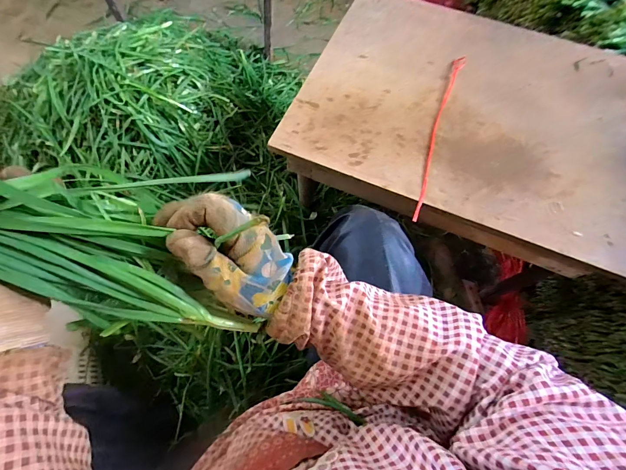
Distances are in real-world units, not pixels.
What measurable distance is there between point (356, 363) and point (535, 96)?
0.570 meters

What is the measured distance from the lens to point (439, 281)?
827mm

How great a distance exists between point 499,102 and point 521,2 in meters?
0.614

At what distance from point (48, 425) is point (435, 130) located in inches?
23.13

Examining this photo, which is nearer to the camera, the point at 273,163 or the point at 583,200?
the point at 583,200

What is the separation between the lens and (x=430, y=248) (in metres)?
0.850

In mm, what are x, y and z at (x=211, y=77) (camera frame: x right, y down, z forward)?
(-249, -386, 776)

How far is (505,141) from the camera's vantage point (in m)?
0.522

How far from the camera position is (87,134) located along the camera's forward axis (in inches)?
24.98

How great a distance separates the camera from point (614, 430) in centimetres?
20.0

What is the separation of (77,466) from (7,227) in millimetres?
179

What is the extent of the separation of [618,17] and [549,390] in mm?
930

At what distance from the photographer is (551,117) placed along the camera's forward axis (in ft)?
1.734

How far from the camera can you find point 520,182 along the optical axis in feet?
1.629

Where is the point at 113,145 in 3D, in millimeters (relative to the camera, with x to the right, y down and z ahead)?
(-399, -179, 631)

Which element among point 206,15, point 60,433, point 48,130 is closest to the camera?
point 60,433

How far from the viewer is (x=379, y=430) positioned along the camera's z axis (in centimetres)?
26.0

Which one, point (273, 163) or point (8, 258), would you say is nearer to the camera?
point (8, 258)

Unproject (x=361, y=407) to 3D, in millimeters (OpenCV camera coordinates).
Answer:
(56, 197, 361)

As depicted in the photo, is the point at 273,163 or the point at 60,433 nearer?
the point at 60,433

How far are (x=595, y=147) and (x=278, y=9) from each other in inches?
45.27

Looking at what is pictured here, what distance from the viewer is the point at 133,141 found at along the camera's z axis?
645mm

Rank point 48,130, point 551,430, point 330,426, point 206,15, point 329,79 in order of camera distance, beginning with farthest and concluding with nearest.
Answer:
point 206,15
point 48,130
point 329,79
point 330,426
point 551,430
